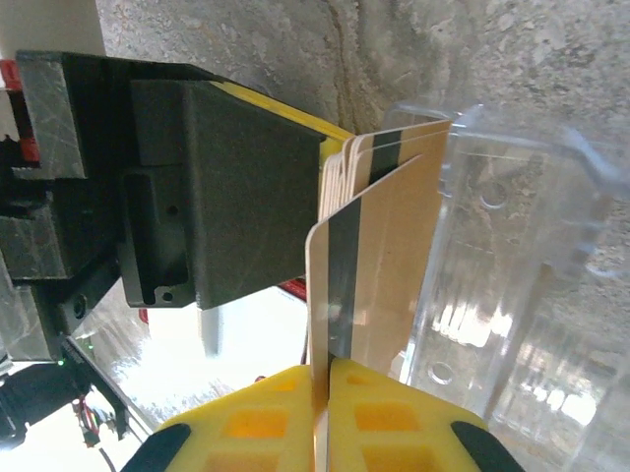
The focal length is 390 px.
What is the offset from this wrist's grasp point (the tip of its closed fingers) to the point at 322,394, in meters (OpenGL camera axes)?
(0.000, 0.002, 0.012)

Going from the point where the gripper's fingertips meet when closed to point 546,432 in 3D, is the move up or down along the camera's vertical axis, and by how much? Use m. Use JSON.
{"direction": "down", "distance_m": 0.034}

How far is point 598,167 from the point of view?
0.10 metres

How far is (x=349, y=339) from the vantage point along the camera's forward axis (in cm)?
10.0

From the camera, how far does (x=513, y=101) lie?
0.11m

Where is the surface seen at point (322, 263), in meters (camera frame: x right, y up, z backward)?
(0.001, -0.005, -0.078)

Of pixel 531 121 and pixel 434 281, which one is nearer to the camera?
pixel 531 121

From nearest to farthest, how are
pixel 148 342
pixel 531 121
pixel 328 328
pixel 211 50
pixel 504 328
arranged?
pixel 328 328
pixel 531 121
pixel 504 328
pixel 211 50
pixel 148 342

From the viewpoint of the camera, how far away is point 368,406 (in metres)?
0.07

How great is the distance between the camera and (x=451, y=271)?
0.14m

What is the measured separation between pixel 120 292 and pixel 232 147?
0.913 ft

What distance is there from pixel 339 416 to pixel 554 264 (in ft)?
0.29

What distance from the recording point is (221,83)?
11.8 centimetres

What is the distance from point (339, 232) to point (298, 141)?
0.03m

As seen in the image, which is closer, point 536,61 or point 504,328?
point 536,61

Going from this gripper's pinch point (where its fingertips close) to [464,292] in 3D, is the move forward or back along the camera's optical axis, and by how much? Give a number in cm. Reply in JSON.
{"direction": "forward", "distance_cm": 4.3}

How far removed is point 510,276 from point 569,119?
0.165ft

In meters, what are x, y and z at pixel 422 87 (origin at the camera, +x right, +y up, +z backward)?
(0.034, 0.048, -0.123)

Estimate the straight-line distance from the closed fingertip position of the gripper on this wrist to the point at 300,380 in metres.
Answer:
0.01

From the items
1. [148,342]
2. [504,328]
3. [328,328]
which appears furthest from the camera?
[148,342]

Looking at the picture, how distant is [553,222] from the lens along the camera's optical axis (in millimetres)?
113

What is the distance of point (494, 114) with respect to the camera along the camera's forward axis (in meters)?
0.11

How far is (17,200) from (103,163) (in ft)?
0.06

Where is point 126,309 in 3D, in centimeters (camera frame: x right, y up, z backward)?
(-16.1, -6.2, -32.4)

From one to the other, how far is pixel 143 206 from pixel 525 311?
122 mm

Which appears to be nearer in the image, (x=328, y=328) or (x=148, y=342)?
(x=328, y=328)

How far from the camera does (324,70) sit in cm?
14.2
